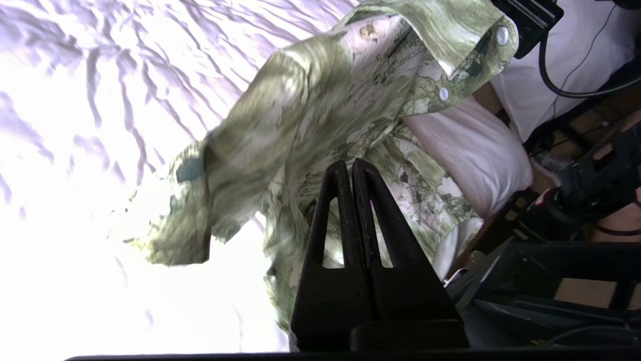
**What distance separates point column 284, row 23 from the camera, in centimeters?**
72 centimeters

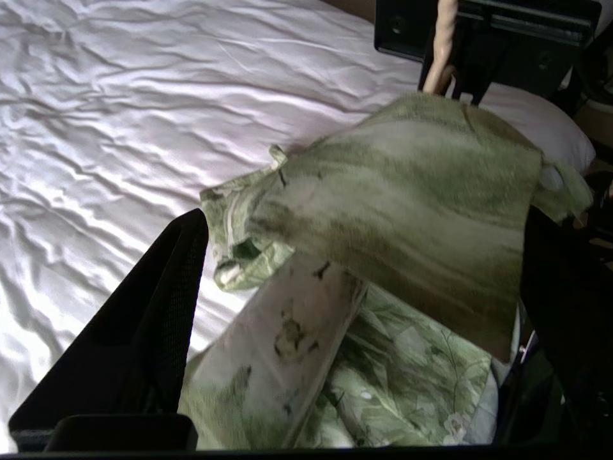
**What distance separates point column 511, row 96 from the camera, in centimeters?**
65 centimeters

